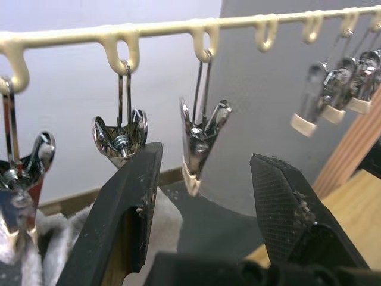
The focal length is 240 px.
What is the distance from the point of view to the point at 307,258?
66 mm

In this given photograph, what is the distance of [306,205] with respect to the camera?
6.6cm

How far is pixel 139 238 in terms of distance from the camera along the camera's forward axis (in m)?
0.07

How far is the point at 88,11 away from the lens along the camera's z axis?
0.54m

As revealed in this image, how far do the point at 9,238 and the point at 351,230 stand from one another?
405mm

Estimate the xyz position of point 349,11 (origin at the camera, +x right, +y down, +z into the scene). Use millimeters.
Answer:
(116, -95, 167)

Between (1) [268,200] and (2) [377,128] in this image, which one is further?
(2) [377,128]

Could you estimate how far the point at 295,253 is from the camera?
67mm

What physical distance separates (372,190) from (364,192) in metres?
0.02

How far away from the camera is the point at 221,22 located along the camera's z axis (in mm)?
126

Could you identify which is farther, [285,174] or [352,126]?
[352,126]

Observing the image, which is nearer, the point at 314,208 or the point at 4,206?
the point at 314,208

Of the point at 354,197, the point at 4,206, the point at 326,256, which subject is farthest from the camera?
the point at 354,197

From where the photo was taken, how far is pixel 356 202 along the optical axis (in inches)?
14.98

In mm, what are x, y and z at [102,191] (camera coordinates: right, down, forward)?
(-28, 15, 73)

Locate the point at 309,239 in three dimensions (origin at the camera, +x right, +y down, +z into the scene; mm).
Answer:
(33, 27, 63)

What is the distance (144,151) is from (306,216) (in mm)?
58

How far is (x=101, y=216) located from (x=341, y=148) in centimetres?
50.1

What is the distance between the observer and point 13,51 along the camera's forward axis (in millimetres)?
93

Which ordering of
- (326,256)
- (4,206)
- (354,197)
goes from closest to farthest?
(326,256) < (4,206) < (354,197)

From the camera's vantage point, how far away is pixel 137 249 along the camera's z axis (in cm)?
6.9

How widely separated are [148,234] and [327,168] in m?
0.52

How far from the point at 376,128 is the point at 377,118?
17 mm
